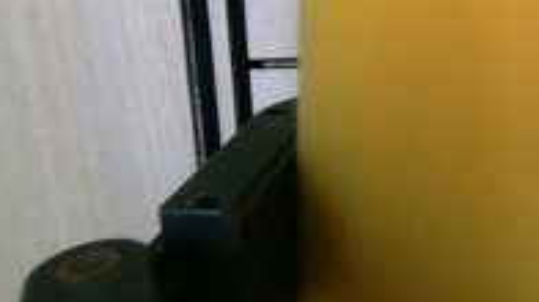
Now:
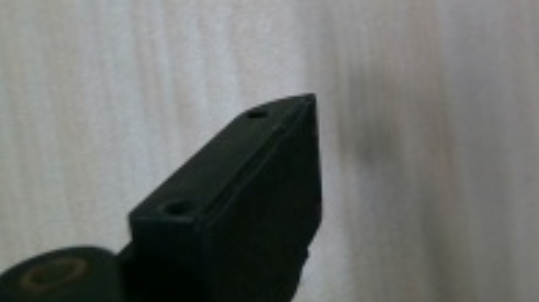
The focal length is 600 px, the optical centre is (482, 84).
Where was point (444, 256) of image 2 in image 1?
out of view
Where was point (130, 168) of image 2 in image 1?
out of view
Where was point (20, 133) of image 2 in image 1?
out of view
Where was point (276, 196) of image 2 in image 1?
on the gripper
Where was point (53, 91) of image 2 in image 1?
out of view
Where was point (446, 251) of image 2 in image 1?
out of view
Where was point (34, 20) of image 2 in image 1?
out of view
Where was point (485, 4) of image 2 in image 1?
out of view
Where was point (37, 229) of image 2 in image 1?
out of view
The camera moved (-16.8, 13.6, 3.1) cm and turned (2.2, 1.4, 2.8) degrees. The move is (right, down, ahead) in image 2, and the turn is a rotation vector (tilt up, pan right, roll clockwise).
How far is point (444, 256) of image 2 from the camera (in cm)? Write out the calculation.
In image 1: out of view, so can't triangulate
Depth by eye ≈ 12.7 cm
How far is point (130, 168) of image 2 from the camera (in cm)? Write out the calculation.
In image 1: out of view, so can't triangulate
Depth by eye ≈ 12.0 cm
